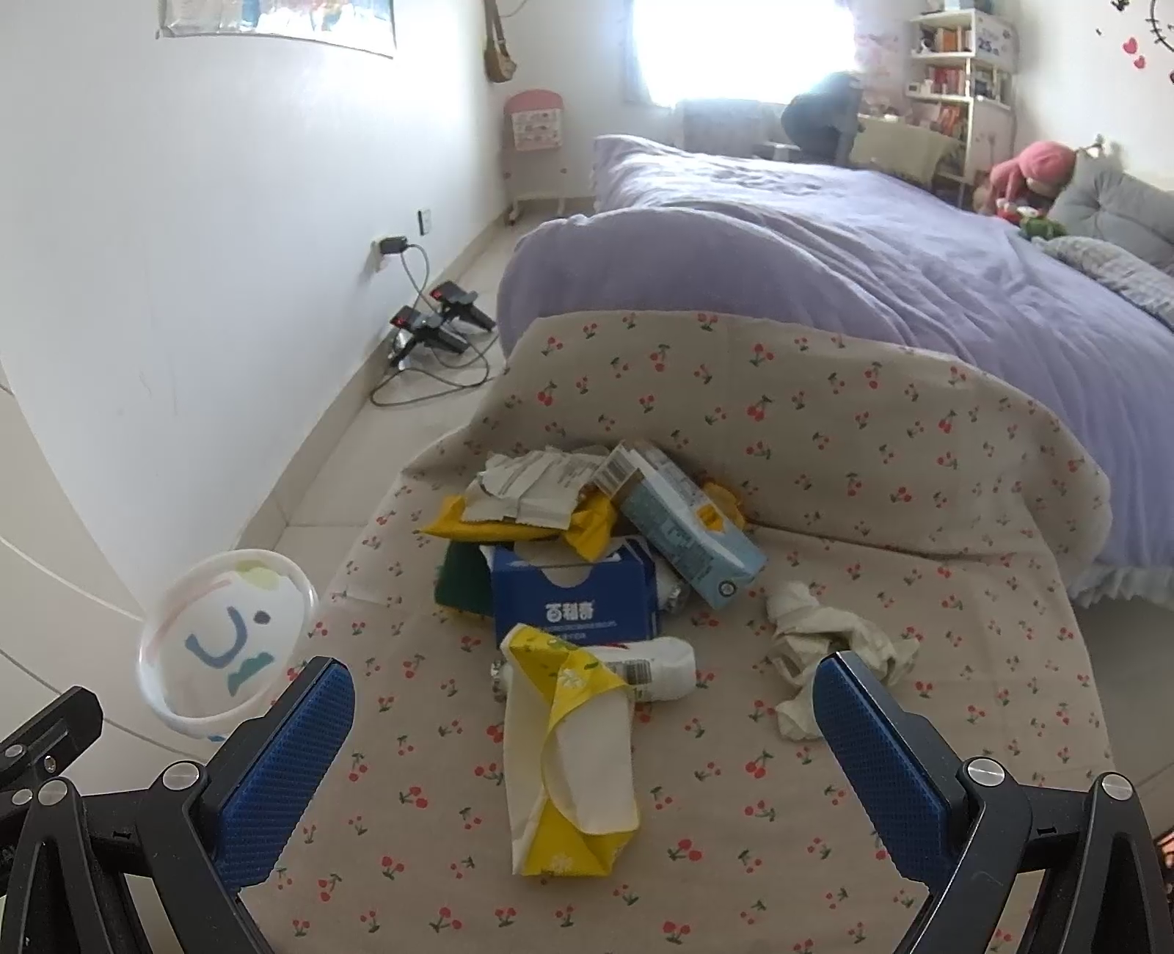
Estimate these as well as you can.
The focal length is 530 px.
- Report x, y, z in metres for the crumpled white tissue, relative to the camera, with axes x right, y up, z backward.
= (0.140, -0.086, -0.276)
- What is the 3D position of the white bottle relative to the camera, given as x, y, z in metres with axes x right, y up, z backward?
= (0.034, -0.092, -0.275)
